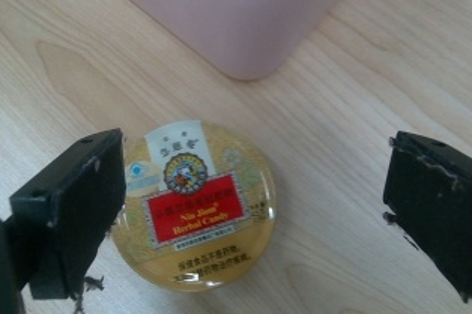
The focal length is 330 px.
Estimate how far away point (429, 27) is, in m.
0.19
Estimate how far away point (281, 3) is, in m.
0.12
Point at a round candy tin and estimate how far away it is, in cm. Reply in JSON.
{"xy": [193, 230], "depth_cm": 13.1}
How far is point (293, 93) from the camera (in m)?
0.18
